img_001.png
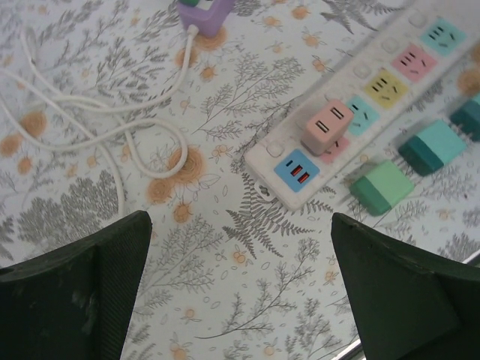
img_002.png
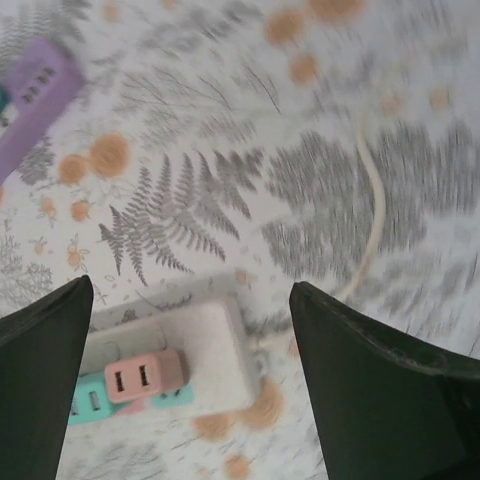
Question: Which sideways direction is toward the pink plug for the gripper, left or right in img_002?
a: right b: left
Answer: b

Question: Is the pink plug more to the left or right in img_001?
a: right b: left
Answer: a

